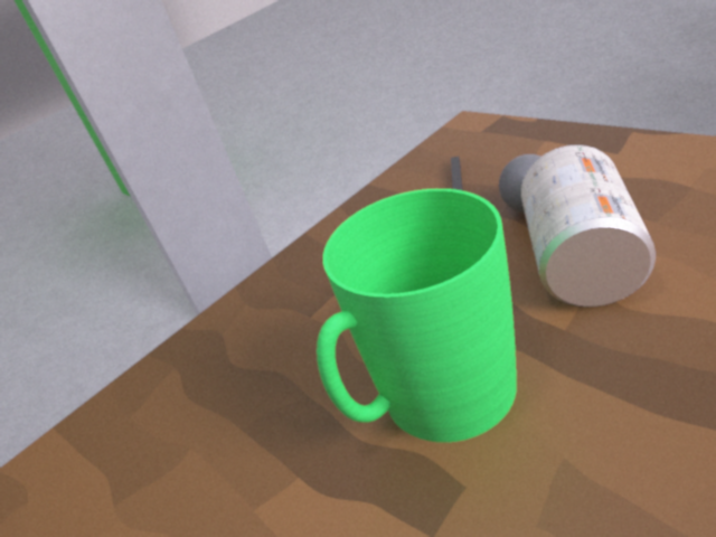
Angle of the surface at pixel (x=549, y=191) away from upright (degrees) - 57°
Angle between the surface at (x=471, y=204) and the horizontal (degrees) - 89°
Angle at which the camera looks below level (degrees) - 35°
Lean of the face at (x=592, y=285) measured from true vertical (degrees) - 0°
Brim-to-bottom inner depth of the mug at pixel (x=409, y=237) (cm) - 12.0 cm
